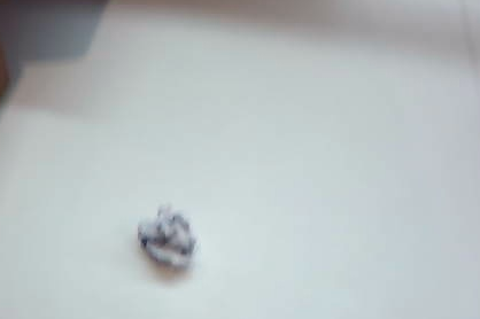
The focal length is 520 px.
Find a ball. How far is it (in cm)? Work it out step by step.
Pixel: (165, 238)
Edge pixels: (152, 219), (190, 265)
Span in the image = √((190 − 152)² + (265 − 219)²) = 60 px
True span ≈ 3.6 cm
Depth = focal length × true span / span in the image = 520 × 3.6 / 60 = 31.2 cm
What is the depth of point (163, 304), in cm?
30.0
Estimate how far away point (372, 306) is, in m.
0.307
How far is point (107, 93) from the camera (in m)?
0.396
